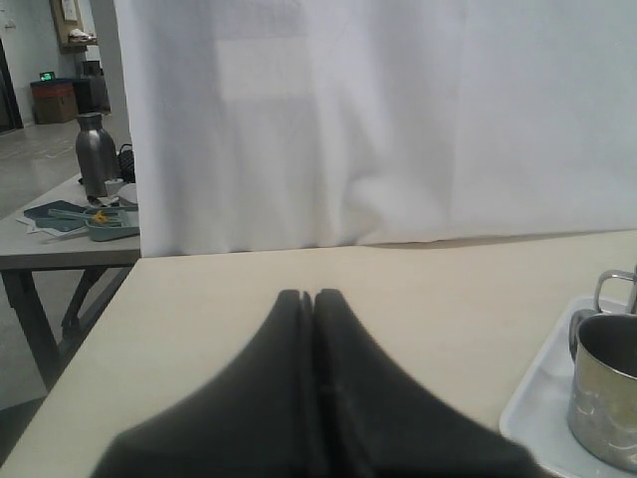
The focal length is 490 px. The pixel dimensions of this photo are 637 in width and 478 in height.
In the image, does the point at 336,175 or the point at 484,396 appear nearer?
the point at 484,396

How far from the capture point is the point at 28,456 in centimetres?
39.6

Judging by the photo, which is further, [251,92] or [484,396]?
[251,92]

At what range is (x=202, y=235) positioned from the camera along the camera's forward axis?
74.2cm

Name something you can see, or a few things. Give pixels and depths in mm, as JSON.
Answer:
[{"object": "mug", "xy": [607, 394], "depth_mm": 342}, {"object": "steel bottle", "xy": [97, 155], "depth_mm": 1116}, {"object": "tray", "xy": [541, 408], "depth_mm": 402}, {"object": "side table", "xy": [60, 244], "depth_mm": 883}]

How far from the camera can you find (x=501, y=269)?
62.7cm

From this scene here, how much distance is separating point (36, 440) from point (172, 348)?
144mm

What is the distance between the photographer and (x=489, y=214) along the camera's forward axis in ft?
2.263

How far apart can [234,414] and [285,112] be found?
0.637 metres

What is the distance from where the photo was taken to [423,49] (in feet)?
2.093

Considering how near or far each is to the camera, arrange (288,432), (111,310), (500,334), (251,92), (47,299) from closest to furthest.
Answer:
1. (288,432)
2. (500,334)
3. (111,310)
4. (251,92)
5. (47,299)

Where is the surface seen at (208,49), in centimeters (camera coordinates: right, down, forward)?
(-14.4, -22.4, 66.0)

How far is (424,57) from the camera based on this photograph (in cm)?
64.0

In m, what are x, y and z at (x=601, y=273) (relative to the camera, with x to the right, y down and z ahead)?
(0.349, 0.069, 0.605)

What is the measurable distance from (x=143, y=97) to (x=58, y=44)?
4709 millimetres

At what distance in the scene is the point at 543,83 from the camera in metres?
0.647

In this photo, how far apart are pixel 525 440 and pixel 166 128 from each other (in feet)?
1.866

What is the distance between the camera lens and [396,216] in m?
0.691
